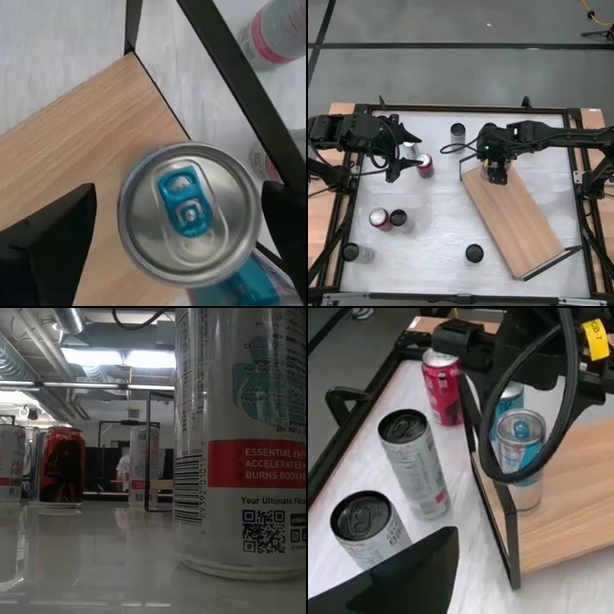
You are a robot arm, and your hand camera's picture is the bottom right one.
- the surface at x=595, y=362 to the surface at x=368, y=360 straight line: 2.328 meters.
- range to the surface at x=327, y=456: 0.609 meters.
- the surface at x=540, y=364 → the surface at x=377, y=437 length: 0.434 meters.
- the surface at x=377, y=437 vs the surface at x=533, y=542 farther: The surface at x=377, y=437.
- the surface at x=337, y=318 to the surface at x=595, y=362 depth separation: 2.542 meters.
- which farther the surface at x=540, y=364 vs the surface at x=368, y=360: The surface at x=368, y=360.
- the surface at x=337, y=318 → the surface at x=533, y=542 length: 2.842 meters.
